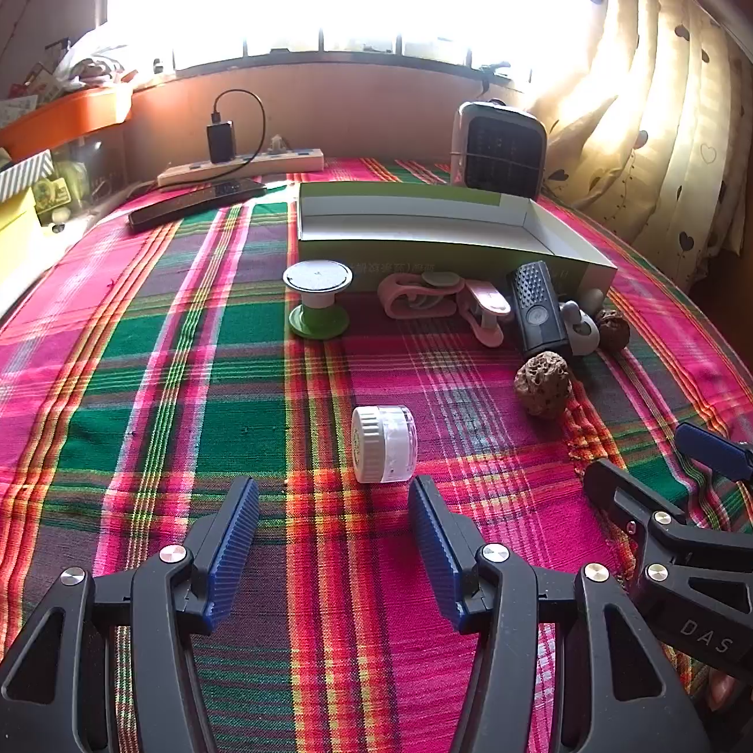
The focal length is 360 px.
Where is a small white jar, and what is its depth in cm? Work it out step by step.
Location: (383, 443)
Endpoints: (384, 405), (384, 483)
Size in pixels = 483 − 405 = 78 px
Real size ≈ 2.6 cm
Distance from the camera = focal length × real size ÷ size in pixels = 360 × 2.6 ÷ 78 = 12.0 cm
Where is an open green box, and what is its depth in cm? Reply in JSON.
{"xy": [449, 232], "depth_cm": 28.5}
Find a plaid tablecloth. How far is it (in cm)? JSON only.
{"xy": [159, 406], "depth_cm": 15.4}
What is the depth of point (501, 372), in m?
0.169
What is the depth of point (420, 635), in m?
0.090
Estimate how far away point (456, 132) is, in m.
0.317
